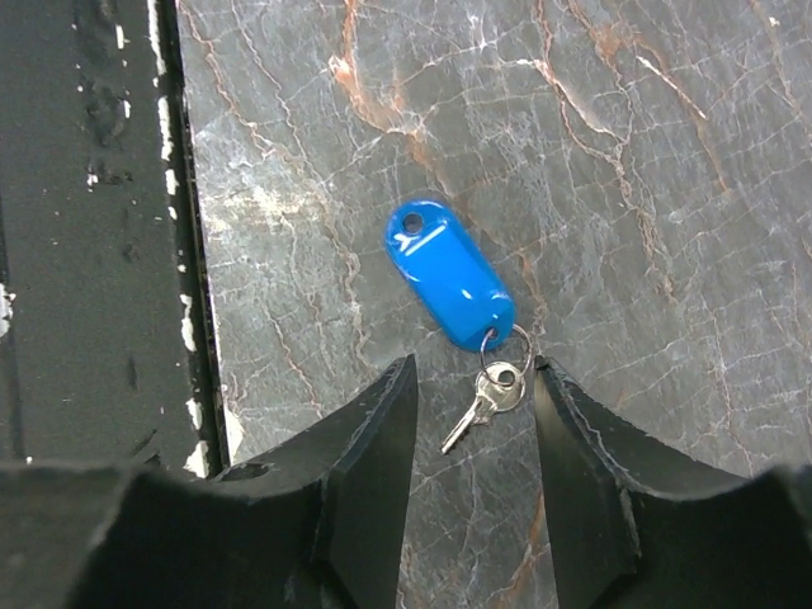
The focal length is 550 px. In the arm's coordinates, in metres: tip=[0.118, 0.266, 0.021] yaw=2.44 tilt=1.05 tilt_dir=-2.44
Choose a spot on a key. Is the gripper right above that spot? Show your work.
Key: pixel (496, 400)
Spot straight below the gripper: (461, 369)
Offset right in the picture: about 0.011 m
Offset up in the picture: about -0.009 m
Picture right, in the arm's axes = (cos(yaw), sin(yaw)) = (cos(2.44), sin(2.44)) = (-0.764, 0.645)
Picture up, in the arm's axes = (-sin(yaw), cos(yaw)) = (-0.645, -0.764)
Move = offset right * picture right + offset up * picture up = 0.011 * (-0.764, 0.645) + (-0.009) * (-0.645, -0.764) = (-0.003, 0.014) m
Target = tip + move = (0.118, 0.266) + (-0.003, 0.014) = (0.115, 0.280) m
Length of the move = sqrt((-0.003)^2 + 0.014^2) = 0.014 m
Lined up (within 0.02 m)? 0.014 < 0.02, so yes
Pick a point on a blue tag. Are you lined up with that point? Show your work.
Blue tag: pixel (437, 256)
Spot straight below the gripper: (461, 369)
Offset right in the picture: about -0.010 m
Offset up in the picture: about 0.032 m
Picture right, in the arm's axes = (cos(yaw), sin(yaw)) = (cos(2.44), sin(2.44)) = (-0.764, 0.645)
Picture up, in the arm's axes = (-sin(yaw), cos(yaw)) = (-0.645, -0.764)
Move = offset right * picture right + offset up * picture up = -0.010 * (-0.764, 0.645) + 0.032 * (-0.645, -0.764) = (-0.013, -0.031) m
Target = tip + move = (0.118, 0.266) + (-0.013, -0.031) = (0.105, 0.235) m
Length of the move = sqrt((-0.013)^2 + (-0.031)^2) = 0.034 m
Lined up (within 0.02 m)? 0.034 >= 0.02, so no
